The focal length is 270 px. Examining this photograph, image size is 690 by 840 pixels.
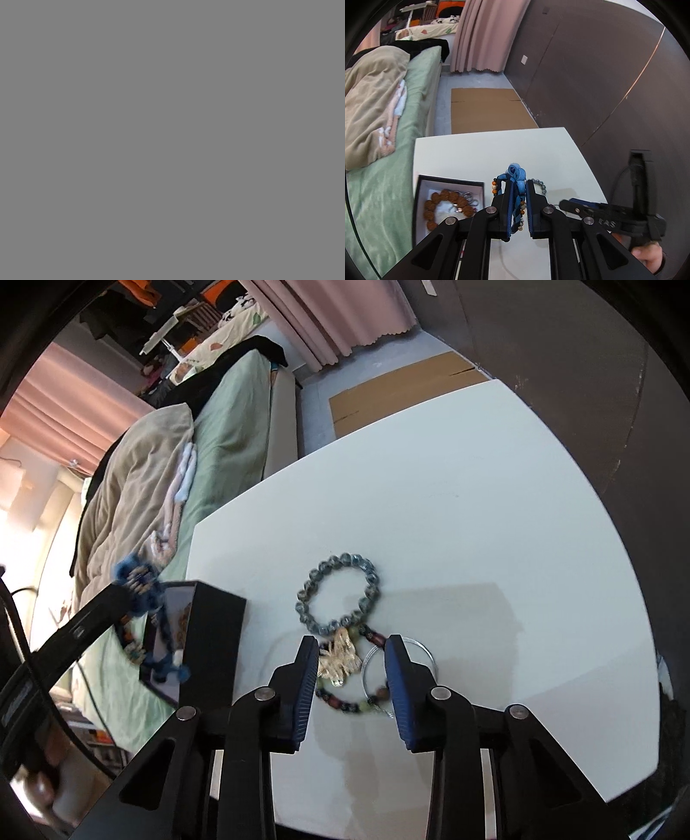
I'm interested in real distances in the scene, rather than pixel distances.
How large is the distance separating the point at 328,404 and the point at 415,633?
127.6 cm

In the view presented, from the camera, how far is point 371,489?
0.705ft

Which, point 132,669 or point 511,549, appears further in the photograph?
point 132,669

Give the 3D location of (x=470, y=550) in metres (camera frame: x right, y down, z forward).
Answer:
(0.079, -0.016, 0.160)

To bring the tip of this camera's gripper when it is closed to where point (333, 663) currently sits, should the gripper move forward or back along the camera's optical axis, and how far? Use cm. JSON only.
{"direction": "forward", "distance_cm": 5.2}

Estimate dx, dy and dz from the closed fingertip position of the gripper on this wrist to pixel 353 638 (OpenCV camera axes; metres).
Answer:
(0.002, 0.006, 0.052)

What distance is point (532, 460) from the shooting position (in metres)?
0.15

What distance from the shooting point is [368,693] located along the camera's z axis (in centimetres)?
16.3

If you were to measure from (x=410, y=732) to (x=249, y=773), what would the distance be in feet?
0.15

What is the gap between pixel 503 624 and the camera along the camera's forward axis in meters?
0.14

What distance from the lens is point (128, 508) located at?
0.44 metres

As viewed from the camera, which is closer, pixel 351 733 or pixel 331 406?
pixel 351 733

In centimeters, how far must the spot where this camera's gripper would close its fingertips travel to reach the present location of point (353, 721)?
6.8

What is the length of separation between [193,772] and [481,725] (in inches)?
3.15

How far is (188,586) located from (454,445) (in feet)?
0.87

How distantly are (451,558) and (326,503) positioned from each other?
0.12 m

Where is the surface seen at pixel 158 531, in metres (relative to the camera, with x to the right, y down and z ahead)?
(-0.338, -0.079, 0.382)

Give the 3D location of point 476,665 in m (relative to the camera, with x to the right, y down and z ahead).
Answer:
(0.074, 0.052, 0.137)

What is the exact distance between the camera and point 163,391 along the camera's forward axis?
110.9 centimetres

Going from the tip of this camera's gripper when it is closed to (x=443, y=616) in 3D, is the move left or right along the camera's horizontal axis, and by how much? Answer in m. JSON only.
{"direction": "right", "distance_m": 0.057}

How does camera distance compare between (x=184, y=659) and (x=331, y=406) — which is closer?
(x=184, y=659)

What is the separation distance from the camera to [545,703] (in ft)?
0.35

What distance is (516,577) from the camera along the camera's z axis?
0.14m

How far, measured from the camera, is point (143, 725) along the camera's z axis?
0.28 metres

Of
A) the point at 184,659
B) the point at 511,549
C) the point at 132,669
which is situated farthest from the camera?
the point at 132,669

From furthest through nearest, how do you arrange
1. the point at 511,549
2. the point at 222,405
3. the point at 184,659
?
the point at 222,405
the point at 184,659
the point at 511,549

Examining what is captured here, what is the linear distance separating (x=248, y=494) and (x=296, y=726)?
29.9 cm
